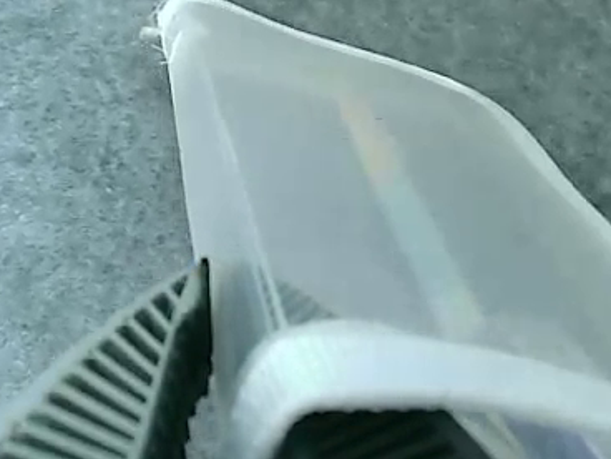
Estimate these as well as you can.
camera-to-spot at pixel (27,306) distance - 258 mm
the spot at pixel (374,202) depth (from camera) - 238 mm
the spot at pixel (168,49) observed depth - 263 mm
the spot at pixel (407,29) distance from viewpoint - 283 mm
the spot at pixel (183,24) compared to the spot at pixel (298,419), nearer - the spot at pixel (298,419)
the spot at pixel (530,231) distance from lens - 260 mm
3D dist the spot at pixel (183,24) to the spot at pixel (407,29) - 85 mm
